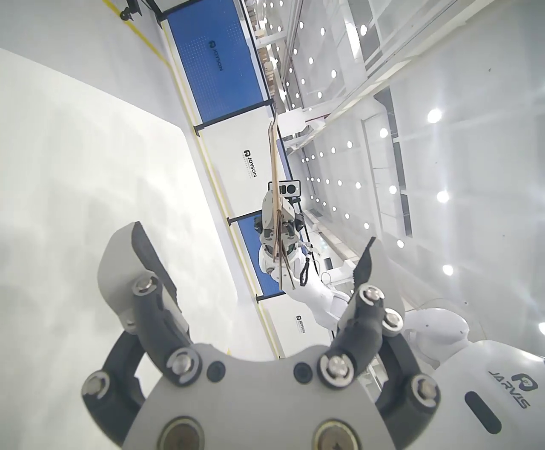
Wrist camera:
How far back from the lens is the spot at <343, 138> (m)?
It's 6.01 m away.
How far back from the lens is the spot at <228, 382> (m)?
It's 0.05 m away.
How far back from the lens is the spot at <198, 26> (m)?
It's 2.56 m away.
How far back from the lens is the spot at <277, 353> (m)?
It's 3.91 m away.
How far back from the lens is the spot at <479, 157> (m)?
It's 3.00 m away.
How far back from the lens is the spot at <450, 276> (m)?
It's 3.87 m away.
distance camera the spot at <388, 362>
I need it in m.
Close to 0.07 m.
